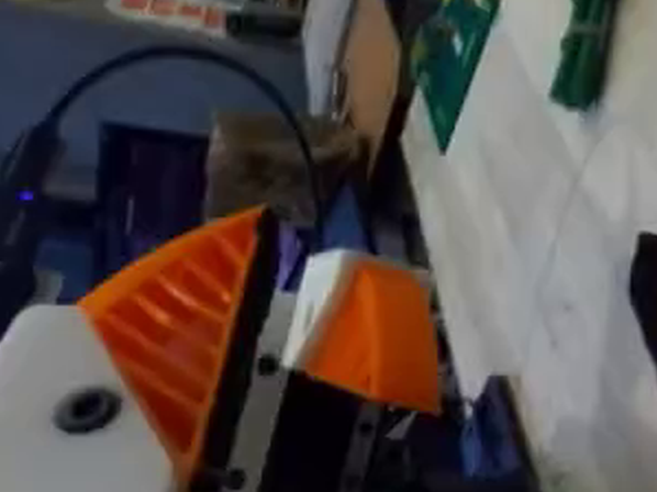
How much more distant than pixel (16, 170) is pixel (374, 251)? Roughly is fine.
Approximately 48 cm

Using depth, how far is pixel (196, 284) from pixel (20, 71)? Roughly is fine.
Approximately 319 cm

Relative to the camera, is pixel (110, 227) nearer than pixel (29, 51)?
Yep

